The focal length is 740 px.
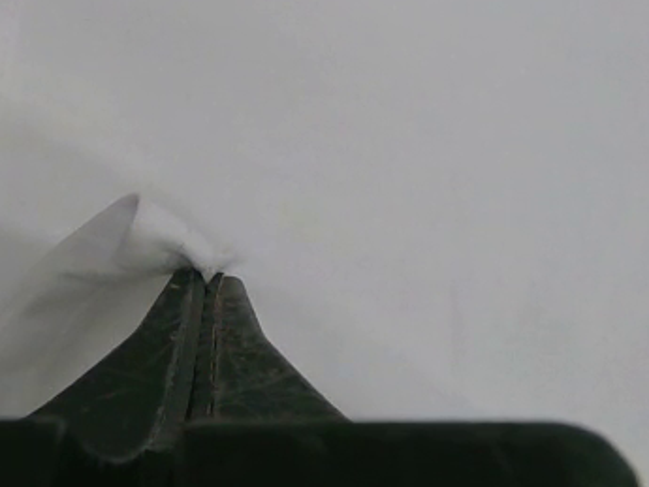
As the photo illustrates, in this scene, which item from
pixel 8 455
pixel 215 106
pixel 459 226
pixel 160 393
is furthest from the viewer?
pixel 459 226

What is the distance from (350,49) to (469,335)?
9.9 centimetres

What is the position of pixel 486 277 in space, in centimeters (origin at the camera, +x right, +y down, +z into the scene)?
(5.2, 1.1, 24.8)

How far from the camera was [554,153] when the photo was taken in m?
0.263

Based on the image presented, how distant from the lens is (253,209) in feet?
0.701

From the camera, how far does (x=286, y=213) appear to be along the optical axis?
0.218 m

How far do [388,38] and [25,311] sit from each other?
13.9 centimetres

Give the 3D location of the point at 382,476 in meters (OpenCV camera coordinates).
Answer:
(0.002, 0.010, 0.033)

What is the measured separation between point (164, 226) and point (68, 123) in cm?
3.8

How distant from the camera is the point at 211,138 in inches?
8.23

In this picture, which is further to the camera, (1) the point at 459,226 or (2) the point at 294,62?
(1) the point at 459,226

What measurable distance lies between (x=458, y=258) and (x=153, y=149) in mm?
104

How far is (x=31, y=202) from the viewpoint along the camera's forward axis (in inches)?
7.33

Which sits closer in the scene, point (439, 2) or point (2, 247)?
point (2, 247)

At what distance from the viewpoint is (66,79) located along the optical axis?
0.629ft

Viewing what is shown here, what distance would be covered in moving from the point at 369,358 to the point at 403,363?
1.2 centimetres

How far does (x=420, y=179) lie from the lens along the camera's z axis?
0.784 feet

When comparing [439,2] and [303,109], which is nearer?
[303,109]

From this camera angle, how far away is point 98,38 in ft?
0.643

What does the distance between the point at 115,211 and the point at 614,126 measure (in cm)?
18.3

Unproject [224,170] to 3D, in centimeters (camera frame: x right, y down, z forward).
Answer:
(-2.9, -2.1, 21.0)

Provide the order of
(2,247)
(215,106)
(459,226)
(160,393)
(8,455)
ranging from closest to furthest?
(8,455), (160,393), (2,247), (215,106), (459,226)

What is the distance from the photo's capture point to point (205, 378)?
9.1 cm
